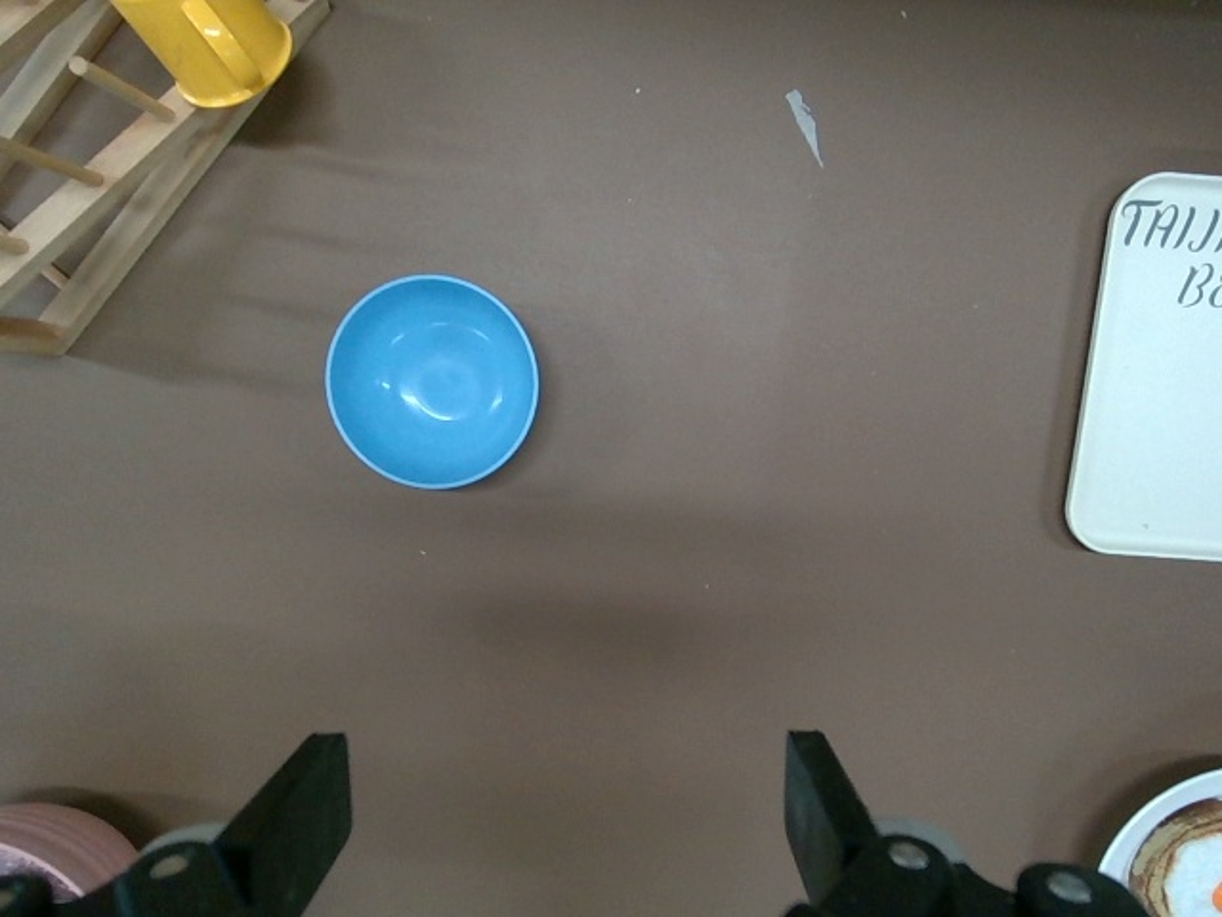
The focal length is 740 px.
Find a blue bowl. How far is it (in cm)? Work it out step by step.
Pixel: (430, 362)
Edges: (432, 276), (432, 488)
Size in the image = 488 − 276 = 212 px
Physical size ≈ 13.7 cm
Distance = focal length × physical size / size in the image = 740 × 13.7 / 212 = 47.8 cm
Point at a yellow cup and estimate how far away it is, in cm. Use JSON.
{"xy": [222, 48], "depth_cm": 39.5}
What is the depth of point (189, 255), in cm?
50.9
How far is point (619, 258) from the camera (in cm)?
51.2
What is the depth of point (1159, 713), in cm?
55.8
